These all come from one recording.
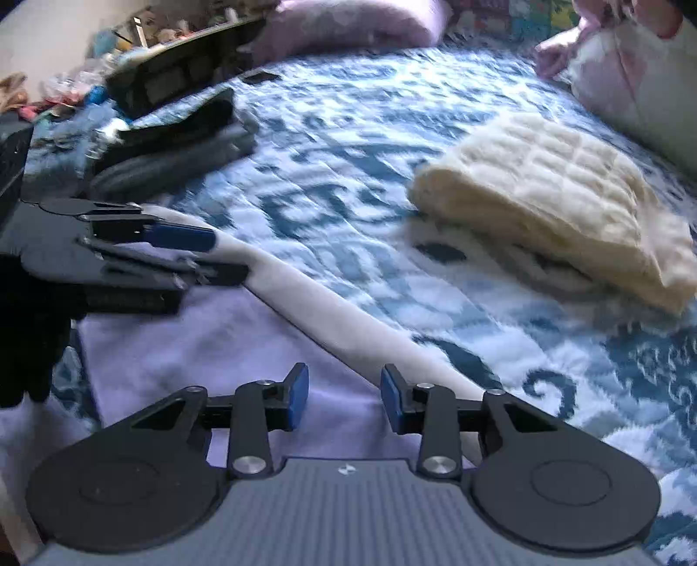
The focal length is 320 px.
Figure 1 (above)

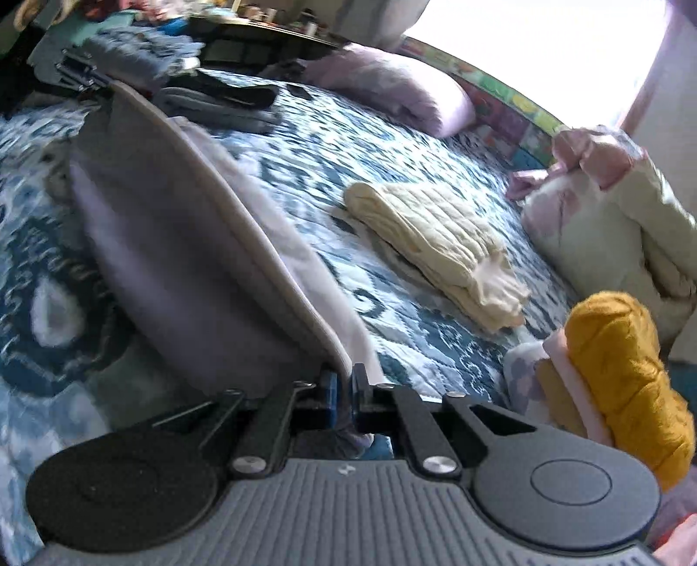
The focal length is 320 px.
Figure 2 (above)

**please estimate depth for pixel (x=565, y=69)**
About 107.5 centimeters

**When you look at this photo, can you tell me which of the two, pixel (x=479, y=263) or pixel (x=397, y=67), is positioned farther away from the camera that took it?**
Pixel (x=397, y=67)

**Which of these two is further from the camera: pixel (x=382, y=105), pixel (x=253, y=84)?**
Pixel (x=382, y=105)

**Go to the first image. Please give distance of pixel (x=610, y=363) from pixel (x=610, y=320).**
About 3.8 centimeters

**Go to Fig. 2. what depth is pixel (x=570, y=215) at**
About 61.6 centimeters

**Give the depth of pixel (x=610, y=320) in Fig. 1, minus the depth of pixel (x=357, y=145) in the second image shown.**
-51.9 centimeters

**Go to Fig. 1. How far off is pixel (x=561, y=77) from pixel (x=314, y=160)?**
About 88.4 centimeters

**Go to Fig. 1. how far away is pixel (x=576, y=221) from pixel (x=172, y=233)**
About 29.5 centimeters

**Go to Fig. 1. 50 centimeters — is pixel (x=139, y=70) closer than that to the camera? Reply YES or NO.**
NO

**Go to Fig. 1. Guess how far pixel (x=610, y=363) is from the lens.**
About 16.0 centimeters

